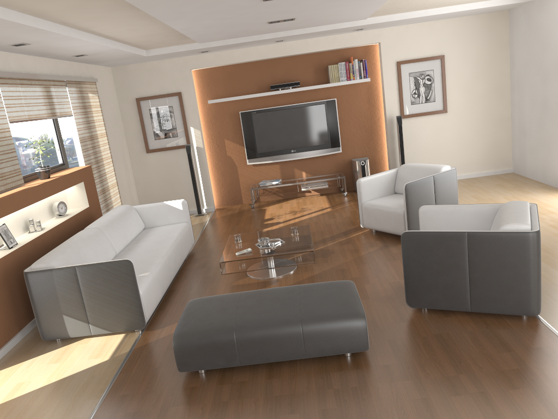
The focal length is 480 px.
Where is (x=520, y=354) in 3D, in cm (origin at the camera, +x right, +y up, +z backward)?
(150, -90, -300)

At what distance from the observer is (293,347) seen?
10.3 feet

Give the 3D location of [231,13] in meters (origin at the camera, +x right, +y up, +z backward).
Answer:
(-0.43, 1.77, -4.37)

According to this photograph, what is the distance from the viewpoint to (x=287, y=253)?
4543mm

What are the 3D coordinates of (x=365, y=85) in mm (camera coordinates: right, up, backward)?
(1416, 2011, -7875)

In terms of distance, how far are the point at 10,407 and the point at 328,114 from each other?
6.08 meters

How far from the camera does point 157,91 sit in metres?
7.69

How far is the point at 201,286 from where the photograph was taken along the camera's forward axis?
4856 mm

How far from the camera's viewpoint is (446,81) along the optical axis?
24.9ft

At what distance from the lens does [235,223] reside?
23.3ft

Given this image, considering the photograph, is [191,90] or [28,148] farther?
[191,90]

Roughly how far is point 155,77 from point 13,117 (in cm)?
324

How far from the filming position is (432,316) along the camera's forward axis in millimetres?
3612

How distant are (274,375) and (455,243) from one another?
1.55 meters

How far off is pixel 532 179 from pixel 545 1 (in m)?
2.49

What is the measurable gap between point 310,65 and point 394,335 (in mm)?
5447

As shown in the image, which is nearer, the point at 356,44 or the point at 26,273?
the point at 26,273

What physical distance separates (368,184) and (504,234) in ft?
8.49

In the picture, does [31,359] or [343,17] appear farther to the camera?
[343,17]

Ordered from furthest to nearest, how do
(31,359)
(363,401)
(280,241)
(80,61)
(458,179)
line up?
(458,179) > (80,61) > (280,241) > (31,359) > (363,401)

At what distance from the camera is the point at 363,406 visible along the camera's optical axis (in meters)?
2.72

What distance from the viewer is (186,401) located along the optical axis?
299 centimetres

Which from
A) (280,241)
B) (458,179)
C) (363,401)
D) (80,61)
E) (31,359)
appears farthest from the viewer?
(458,179)
